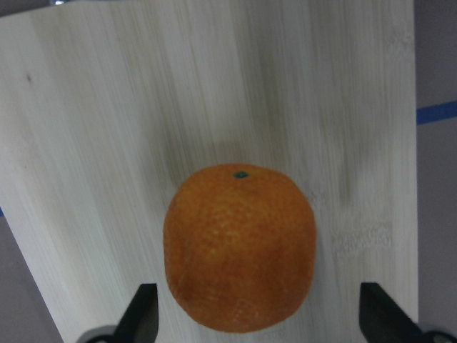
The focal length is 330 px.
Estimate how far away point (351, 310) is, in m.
0.224
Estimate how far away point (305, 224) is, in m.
0.145
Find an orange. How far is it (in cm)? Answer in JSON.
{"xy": [240, 228], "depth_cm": 12.9}
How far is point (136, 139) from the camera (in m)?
0.180
